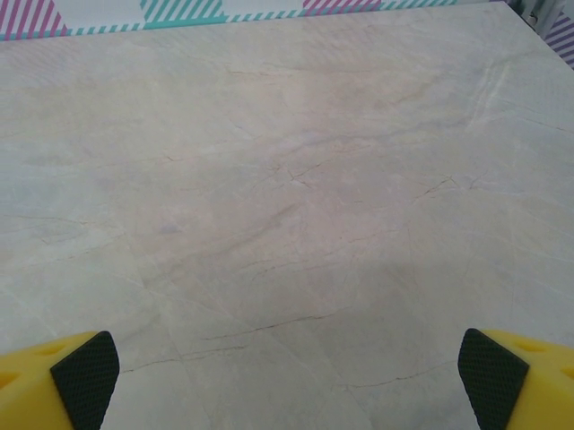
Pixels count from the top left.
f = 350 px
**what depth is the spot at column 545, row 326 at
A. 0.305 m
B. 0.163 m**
B. 0.163 m

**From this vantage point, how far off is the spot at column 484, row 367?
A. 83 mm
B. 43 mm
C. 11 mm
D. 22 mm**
A. 83 mm

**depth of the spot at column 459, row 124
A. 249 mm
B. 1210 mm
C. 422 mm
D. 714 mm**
A. 249 mm

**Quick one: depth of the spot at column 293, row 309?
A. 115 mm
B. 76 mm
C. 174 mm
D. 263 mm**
C. 174 mm

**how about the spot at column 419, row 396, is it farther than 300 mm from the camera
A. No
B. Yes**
A. No

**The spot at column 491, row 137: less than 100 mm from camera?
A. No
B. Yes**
A. No

